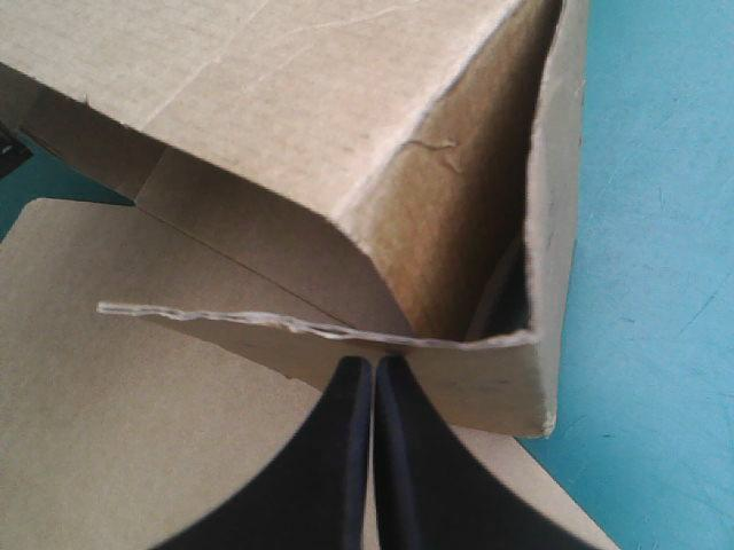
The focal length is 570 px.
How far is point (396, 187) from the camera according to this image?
0.374ft

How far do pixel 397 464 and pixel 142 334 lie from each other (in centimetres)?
32.1

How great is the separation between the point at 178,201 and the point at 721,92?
32.4 centimetres

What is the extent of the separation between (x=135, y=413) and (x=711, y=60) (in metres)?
0.381

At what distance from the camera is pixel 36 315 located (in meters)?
0.398

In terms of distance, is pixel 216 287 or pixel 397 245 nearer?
pixel 397 245

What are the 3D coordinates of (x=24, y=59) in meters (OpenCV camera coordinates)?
(-0.090, -0.050, 0.150)

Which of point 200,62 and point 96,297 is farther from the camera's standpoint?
point 96,297

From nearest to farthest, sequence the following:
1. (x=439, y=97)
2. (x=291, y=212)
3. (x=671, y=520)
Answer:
1. (x=439, y=97)
2. (x=671, y=520)
3. (x=291, y=212)

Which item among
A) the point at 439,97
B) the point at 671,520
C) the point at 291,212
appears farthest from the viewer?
the point at 291,212

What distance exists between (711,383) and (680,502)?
0.054 meters

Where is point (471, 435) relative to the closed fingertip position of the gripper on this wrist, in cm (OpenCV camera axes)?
(5.1, 6.0, 15.7)

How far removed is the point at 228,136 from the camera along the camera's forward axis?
119 millimetres

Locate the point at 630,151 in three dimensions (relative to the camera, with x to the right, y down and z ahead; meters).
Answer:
(0.137, -0.050, 0.296)

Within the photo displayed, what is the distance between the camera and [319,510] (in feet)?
0.218

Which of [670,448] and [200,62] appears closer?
[200,62]

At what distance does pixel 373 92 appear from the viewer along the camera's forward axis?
0.387 ft

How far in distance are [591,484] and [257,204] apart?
0.793ft

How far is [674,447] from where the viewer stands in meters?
0.253

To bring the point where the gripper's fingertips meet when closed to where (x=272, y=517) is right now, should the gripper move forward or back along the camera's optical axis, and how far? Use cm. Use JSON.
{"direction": "back", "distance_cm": 5.8}

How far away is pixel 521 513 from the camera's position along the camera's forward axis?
0.067 m

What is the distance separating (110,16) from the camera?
151mm

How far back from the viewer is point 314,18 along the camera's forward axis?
13.2 cm

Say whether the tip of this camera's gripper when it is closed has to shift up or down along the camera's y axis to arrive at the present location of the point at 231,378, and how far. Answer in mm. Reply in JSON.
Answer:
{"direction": "down", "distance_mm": 45}

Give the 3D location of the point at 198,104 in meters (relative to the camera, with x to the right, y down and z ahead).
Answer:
(-0.037, -0.032, 0.126)

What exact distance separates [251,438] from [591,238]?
0.213m

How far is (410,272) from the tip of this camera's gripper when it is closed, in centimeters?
2.9
